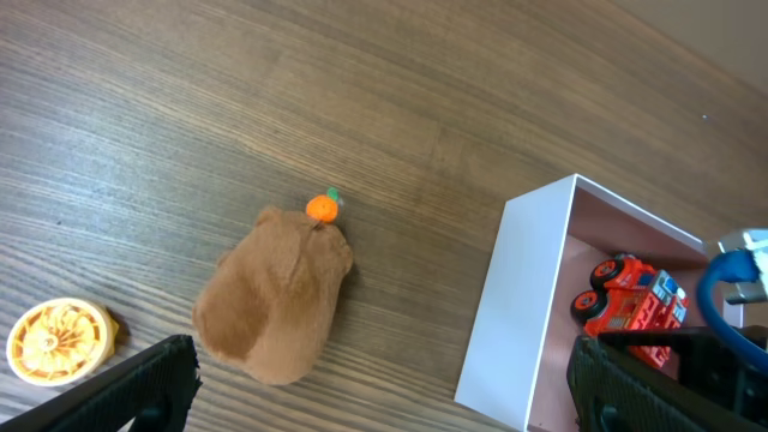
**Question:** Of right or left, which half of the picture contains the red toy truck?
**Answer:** Right

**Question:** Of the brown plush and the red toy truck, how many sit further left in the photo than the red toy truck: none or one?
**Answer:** One

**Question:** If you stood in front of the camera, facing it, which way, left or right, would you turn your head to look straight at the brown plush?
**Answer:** Right

